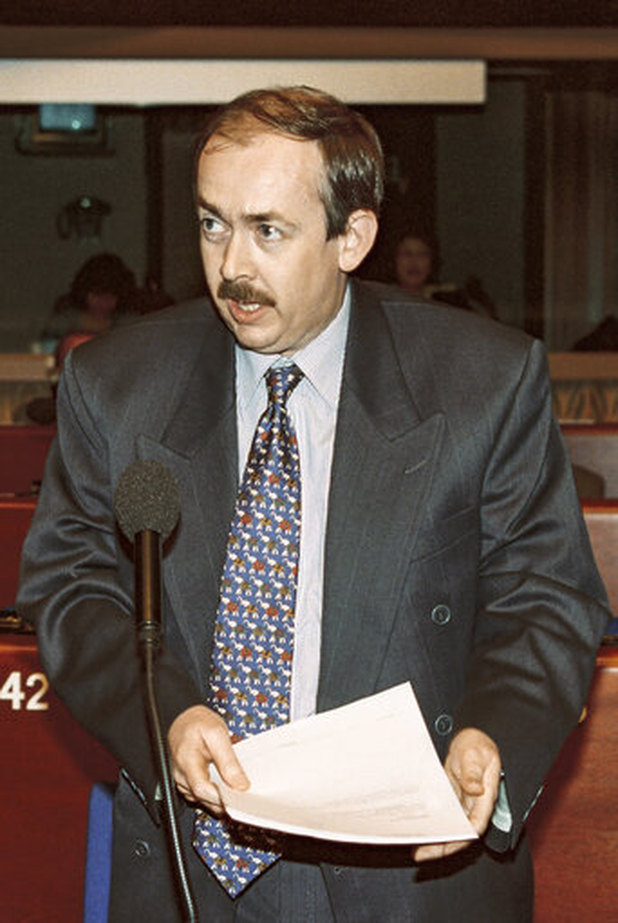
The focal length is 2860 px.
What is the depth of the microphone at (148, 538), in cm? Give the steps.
Edge pixels: (147, 460), (147, 644)
Actual size parallel to the image plane ≈ 15.7 cm
Apparent size = 644 − 460 = 184 px
Depth = focal length × actual size / apparent size = 2860 × 15.7 / 184 = 244.0 cm
